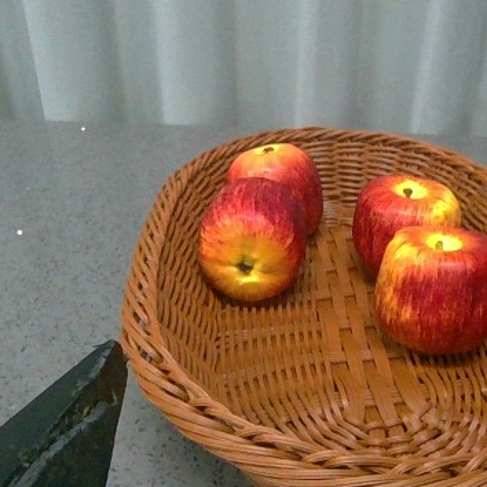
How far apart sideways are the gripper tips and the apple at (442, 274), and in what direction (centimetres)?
6.3 cm right
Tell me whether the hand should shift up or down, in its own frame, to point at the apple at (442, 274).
down
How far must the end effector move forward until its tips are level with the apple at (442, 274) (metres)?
about 0.147 m
